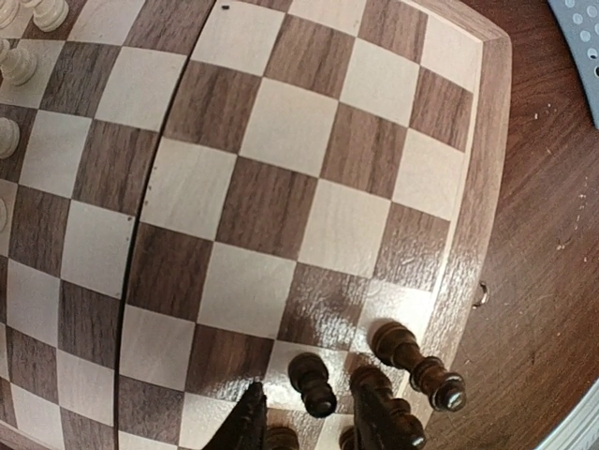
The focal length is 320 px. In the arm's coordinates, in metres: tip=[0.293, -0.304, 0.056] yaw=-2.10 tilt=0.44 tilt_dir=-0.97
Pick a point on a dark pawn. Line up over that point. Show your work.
Dark pawn: pixel (311, 382)
Where the gripper would land: (311, 397)
Offset right in the image ≈ 0.001 m
Offset up in the image ≈ 0.002 m
Image right, in the arm's axes = (cos(yaw), sin(yaw)) = (cos(-2.10), sin(-2.10)) = (-0.505, -0.863)
Image up, in the arm's axes = (-sin(yaw), cos(yaw)) = (0.863, -0.505)
Move = offset right * image right + offset up * image up = 0.001 * (-0.505, -0.863) + 0.002 * (0.863, -0.505) = (0.001, -0.002) m
New position = tip + move = (0.293, -0.304) + (0.001, -0.002) = (0.294, -0.306) m
Length of the move = sqrt(0.001^2 + (-0.002)^2) = 0.002 m
Lined up before the move (within 0.02 m)? 0.002 < 0.02, so yes
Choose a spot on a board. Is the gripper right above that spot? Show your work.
Board: pixel (282, 179)
Where the gripper would land: (311, 397)
Offset right in the image ≈ -0.007 m
Offset up in the image ≈ 0.071 m
Image right, in the arm's axes = (cos(yaw), sin(yaw)) = (cos(-2.10), sin(-2.10)) = (-0.505, -0.863)
Image up, in the arm's axes = (-sin(yaw), cos(yaw)) = (0.863, -0.505)
Move = offset right * image right + offset up * image up = -0.007 * (-0.505, -0.863) + 0.071 * (0.863, -0.505) = (0.065, -0.030) m
New position = tip + move = (0.293, -0.304) + (0.065, -0.030) = (0.358, -0.334) m
Length of the move = sqrt(0.065^2 + (-0.030)^2) = 0.072 m
Lined up (within 0.02 m)? 0.072 >= 0.02, so no
